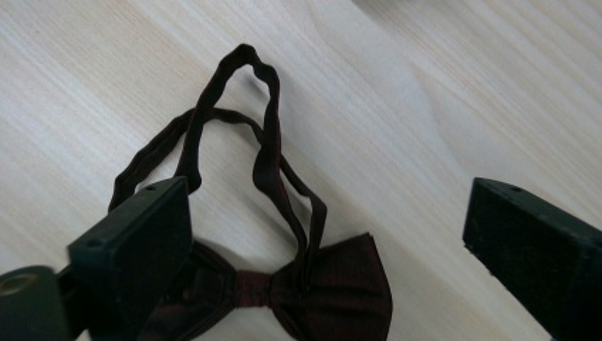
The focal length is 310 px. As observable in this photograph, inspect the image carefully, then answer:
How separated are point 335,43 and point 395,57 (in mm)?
30

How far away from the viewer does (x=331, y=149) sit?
0.15 metres

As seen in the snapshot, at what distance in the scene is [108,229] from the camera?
0.06 metres

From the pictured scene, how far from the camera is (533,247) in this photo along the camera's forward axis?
0.07 metres

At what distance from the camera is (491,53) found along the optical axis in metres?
0.15

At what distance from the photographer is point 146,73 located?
146 millimetres

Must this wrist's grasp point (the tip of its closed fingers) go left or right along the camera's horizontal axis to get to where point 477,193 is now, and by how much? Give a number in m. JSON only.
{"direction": "right", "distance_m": 0.042}

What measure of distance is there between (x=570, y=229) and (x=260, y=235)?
0.379ft

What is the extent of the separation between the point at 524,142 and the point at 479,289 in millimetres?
78

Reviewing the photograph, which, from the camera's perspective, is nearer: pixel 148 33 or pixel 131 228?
pixel 131 228

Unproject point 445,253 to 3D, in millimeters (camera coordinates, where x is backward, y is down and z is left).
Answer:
(-154, 42, -72)

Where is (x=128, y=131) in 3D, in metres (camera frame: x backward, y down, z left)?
(-0.146, -0.018, 0.082)

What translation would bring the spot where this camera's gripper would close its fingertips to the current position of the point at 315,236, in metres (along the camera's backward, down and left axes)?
(-0.033, 0.025, 0.002)

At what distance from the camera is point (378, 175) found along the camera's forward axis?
0.498ft

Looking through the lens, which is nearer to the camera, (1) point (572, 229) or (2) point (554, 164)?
(1) point (572, 229)

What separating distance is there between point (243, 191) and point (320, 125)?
0.160ft

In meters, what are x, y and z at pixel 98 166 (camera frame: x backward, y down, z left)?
(-0.145, -0.002, 0.096)

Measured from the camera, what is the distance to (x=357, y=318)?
0.13 m

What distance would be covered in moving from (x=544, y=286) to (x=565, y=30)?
155mm

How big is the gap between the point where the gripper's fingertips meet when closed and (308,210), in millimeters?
40

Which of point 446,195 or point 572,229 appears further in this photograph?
point 446,195

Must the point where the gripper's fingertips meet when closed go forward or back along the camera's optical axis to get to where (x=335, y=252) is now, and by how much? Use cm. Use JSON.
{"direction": "forward", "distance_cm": 3.1}

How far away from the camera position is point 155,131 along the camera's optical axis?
0.481 ft

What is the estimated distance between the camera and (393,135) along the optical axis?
0.15 meters

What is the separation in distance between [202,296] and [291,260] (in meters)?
0.04
